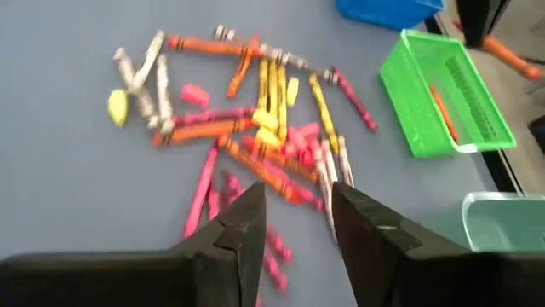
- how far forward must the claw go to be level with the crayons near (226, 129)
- ~14.0 cm
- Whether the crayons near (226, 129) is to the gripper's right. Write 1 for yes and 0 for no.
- 0
